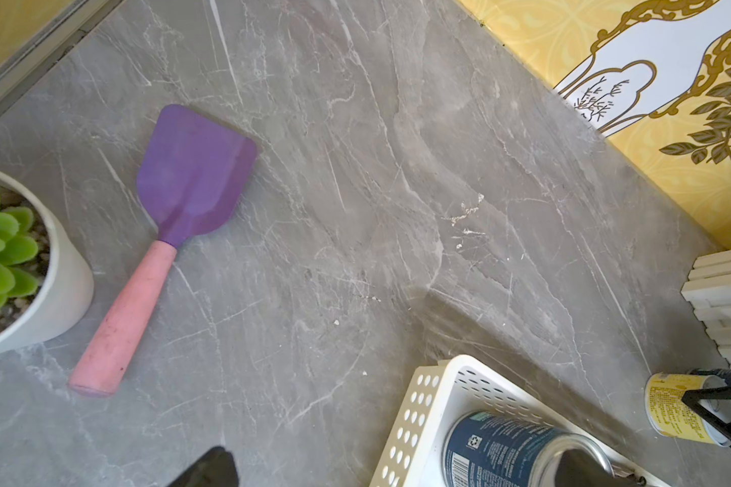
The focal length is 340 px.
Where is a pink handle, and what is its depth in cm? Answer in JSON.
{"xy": [96, 376], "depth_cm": 20.7}
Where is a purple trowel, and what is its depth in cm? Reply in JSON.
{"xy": [197, 163], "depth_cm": 27.3}
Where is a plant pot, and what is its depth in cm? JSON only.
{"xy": [62, 300], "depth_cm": 18.6}
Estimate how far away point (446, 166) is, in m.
0.390
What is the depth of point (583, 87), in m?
0.505
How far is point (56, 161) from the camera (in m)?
0.247
